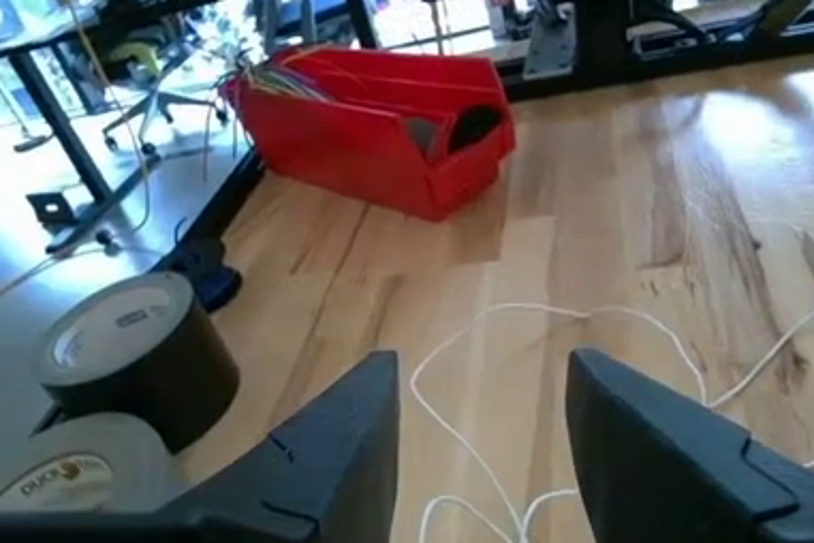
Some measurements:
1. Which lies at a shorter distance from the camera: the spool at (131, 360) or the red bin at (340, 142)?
The spool
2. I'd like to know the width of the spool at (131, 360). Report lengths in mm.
~97 millimetres
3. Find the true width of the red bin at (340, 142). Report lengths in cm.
~14.1 centimetres
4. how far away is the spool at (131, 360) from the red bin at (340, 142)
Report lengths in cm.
~27.2 centimetres
